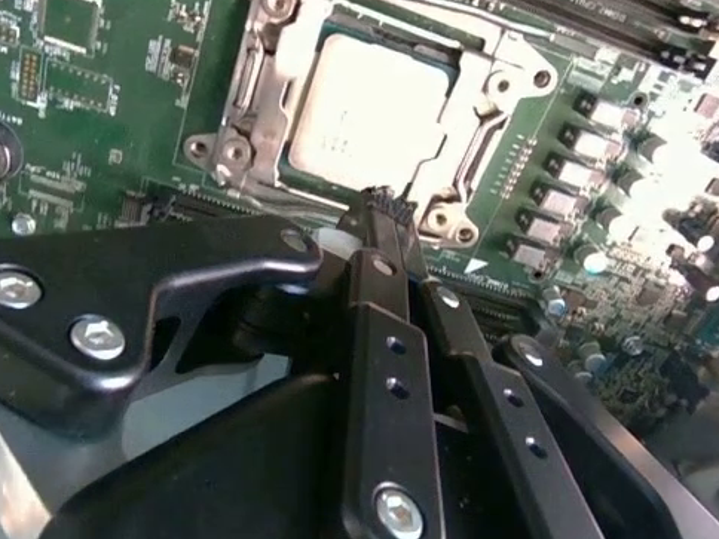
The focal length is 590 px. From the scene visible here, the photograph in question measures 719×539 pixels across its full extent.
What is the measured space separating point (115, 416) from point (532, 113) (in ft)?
0.519

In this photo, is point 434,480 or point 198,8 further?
point 198,8

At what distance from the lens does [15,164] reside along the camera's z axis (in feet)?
0.613

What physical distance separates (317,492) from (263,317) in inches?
1.69

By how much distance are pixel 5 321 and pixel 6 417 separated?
0.45 inches

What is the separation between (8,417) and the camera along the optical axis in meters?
0.067

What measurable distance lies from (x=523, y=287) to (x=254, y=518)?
17.0cm

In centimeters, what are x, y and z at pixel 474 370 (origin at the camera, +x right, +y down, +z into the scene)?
(1.9, 1.7, 9.9)

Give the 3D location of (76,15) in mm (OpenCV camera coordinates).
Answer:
(-83, -75, 168)

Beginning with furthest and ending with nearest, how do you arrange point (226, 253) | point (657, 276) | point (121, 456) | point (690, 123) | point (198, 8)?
point (657, 276)
point (690, 123)
point (198, 8)
point (226, 253)
point (121, 456)

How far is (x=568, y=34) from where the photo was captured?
17.4 cm

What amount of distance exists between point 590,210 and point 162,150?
0.475ft

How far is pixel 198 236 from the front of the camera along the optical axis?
99mm

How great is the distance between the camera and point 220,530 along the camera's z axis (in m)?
0.061

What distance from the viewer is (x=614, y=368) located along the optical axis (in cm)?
23.8

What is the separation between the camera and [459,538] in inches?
2.89

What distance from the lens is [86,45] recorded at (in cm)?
17.2

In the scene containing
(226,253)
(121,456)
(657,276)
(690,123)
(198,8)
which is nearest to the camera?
(121,456)

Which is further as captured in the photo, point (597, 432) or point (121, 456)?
point (597, 432)

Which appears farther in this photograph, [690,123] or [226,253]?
[690,123]

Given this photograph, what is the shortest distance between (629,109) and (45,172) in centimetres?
19.1

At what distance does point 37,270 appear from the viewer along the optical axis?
7.5 centimetres

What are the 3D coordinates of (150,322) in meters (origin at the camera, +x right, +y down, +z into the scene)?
(-0.028, 0.007, 0.077)
